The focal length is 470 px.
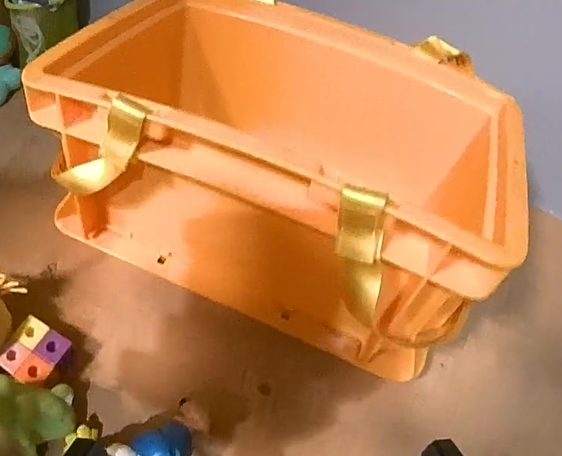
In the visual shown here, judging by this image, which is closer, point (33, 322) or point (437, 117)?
point (33, 322)

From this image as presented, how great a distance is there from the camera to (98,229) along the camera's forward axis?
33.4 cm

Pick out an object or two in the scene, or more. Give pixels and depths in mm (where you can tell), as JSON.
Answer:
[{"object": "coloured cube", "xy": [45, 350], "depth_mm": 250}, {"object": "green plush", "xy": [25, 412], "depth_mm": 214}, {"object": "empty orange crate", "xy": [277, 152]}, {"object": "green pen cup", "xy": [43, 15]}]

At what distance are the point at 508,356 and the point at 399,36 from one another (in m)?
0.33

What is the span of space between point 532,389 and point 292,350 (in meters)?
0.21

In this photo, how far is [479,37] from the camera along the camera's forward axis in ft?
1.38

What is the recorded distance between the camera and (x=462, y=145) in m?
0.36

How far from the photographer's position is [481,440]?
0.960 feet

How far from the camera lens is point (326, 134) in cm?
40.5

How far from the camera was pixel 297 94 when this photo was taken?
39.2cm

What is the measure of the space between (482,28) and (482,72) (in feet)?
0.16

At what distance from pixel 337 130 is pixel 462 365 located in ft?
0.73

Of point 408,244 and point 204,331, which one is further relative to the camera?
point 204,331

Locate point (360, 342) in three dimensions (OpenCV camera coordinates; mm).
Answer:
(56, 80, 318)

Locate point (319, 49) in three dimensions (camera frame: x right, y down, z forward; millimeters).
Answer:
(32, -148, 361)

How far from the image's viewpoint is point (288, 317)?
32.5cm

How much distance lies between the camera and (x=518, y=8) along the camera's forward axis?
375 mm
